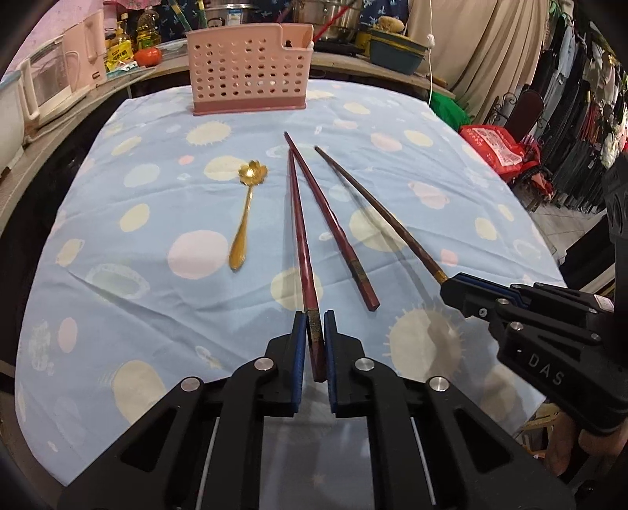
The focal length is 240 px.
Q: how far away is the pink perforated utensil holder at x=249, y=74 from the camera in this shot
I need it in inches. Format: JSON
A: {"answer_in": 10.8}
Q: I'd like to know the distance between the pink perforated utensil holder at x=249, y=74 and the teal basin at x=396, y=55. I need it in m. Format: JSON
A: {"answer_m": 0.641}
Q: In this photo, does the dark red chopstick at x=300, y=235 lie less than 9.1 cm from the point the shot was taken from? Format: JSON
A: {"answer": false}
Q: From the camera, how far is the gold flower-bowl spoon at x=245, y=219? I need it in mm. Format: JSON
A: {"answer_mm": 192}
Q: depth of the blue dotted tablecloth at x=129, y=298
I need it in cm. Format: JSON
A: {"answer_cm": 13.8}
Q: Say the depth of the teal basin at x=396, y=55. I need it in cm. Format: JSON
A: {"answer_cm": 58.0}
